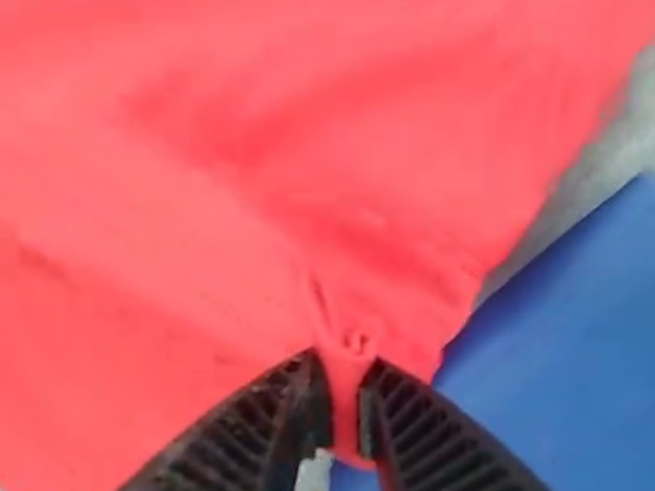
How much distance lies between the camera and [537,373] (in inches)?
7.54

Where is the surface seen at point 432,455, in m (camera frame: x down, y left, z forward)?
(0.031, -0.015, 0.101)

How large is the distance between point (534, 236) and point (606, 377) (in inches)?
1.83

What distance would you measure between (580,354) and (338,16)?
0.113 meters

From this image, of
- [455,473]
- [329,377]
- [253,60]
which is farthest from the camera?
[253,60]

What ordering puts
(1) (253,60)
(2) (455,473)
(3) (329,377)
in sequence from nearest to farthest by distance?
1. (2) (455,473)
2. (3) (329,377)
3. (1) (253,60)

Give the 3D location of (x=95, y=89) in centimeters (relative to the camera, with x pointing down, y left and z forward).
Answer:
(-3.9, 5.8, 18.4)

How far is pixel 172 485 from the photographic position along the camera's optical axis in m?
0.094

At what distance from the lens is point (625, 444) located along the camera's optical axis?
197mm

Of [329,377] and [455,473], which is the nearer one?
[455,473]

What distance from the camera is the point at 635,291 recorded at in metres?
0.190

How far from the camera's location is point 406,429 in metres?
0.112

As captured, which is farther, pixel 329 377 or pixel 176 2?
pixel 176 2

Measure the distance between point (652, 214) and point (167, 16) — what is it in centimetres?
14.1

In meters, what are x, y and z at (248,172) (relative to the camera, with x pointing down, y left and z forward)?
(-0.019, 0.021, 0.187)

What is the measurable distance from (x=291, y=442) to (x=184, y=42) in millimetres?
114

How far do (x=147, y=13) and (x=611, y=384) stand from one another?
0.161 m

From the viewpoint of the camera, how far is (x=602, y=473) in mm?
198

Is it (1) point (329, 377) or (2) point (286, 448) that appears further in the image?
(1) point (329, 377)

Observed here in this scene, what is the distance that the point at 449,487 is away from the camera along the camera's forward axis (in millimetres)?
93

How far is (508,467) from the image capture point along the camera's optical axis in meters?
0.095

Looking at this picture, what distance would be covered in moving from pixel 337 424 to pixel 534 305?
0.276 feet

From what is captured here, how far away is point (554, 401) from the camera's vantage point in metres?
0.193
